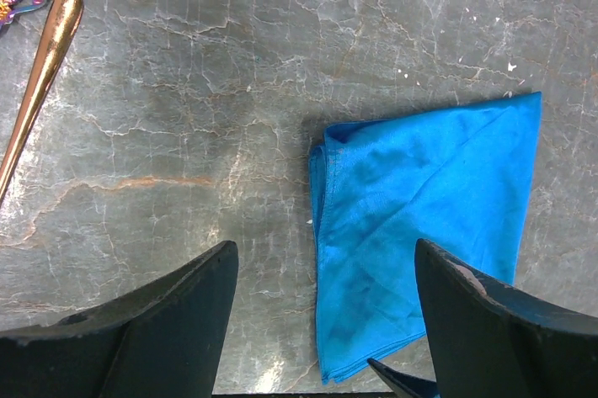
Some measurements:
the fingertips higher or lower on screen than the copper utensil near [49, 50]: lower
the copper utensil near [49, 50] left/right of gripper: left
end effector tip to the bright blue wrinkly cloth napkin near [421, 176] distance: 7 inches
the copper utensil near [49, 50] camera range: 7 inches
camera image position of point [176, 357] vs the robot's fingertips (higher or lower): lower
